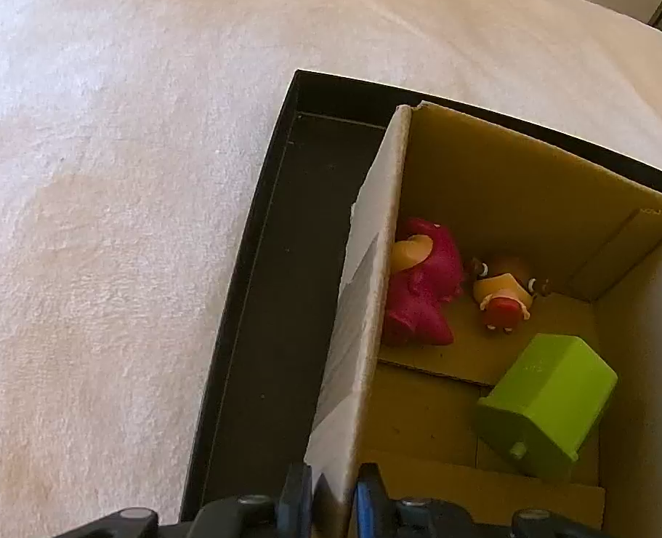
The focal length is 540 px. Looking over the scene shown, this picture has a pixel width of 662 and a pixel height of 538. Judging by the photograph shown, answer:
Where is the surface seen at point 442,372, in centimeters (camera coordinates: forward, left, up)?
(24.7, -5.2, -4.8)

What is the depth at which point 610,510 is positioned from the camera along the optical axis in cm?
21.8

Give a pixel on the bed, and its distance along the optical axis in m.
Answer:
[17,210], 0.273 m

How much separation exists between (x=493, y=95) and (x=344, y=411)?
0.324 metres

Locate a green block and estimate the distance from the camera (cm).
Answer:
[547, 417], 19.7 cm

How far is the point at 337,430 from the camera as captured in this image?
0.508 ft

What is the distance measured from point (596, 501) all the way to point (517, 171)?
0.162m

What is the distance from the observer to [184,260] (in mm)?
269

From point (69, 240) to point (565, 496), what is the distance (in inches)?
11.19

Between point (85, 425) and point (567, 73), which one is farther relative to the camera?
point (567, 73)

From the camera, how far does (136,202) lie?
11.25 inches

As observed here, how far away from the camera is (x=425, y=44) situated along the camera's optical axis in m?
0.413

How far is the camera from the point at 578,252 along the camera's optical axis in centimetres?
25.7

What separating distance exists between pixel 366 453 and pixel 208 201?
16.0 centimetres

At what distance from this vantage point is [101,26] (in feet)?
1.240

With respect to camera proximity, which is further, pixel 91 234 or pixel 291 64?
pixel 291 64

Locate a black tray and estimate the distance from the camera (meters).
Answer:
(256, 326), 0.253 meters

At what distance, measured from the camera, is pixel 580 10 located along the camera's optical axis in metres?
0.499

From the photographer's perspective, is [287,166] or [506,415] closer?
[506,415]

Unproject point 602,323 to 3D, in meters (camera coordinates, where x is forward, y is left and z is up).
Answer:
(0.271, -0.149, -0.026)
